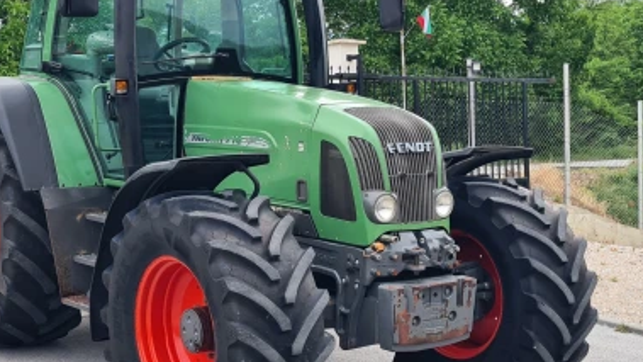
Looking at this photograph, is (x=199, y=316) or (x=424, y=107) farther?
(x=424, y=107)

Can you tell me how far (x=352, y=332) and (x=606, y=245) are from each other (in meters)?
9.20

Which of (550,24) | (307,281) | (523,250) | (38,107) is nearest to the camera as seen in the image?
(307,281)

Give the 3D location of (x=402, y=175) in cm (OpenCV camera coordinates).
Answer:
(40, -3, 506)

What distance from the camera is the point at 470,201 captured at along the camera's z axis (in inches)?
225

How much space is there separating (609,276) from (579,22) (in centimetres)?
2961

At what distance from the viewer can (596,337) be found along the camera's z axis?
7.94 meters

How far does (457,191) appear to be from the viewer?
5821 millimetres

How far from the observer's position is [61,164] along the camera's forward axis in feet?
20.5

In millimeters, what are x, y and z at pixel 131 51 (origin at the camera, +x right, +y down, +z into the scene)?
(-1051, -713, 5575)

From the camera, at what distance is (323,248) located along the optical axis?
5.09m

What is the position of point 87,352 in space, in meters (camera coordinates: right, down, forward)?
(-1.57, 1.15, 6.77)

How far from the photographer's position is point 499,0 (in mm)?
33504

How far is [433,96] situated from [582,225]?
288 cm

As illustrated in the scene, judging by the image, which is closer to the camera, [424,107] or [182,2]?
[182,2]

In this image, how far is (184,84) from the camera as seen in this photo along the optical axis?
18.9 ft

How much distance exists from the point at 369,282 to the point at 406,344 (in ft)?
1.09

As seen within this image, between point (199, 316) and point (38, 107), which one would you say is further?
point (38, 107)

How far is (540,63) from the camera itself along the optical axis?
33.9m

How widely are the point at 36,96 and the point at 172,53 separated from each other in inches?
47.1

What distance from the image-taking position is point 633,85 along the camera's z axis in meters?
36.8

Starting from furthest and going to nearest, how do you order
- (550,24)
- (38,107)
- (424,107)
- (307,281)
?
(550,24) → (424,107) → (38,107) → (307,281)

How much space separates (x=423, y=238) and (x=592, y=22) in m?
42.3
